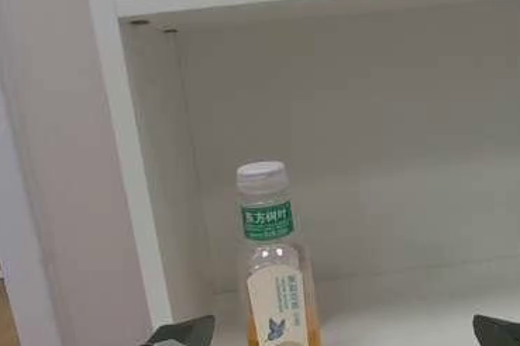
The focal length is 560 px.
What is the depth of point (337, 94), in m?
0.669
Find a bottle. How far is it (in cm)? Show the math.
Position in the image: (275, 265)
Edges: (240, 274), (309, 264)
Apparent span = sqrt((309 - 240)**2 + (274 - 264)**2) = 70 px
Physical span ~ 5.5 cm
Distance from the camera = focal length * physical span / apparent span = 560 * 5.5 / 70 = 44.0 cm
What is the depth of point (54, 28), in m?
0.638
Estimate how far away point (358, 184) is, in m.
0.698
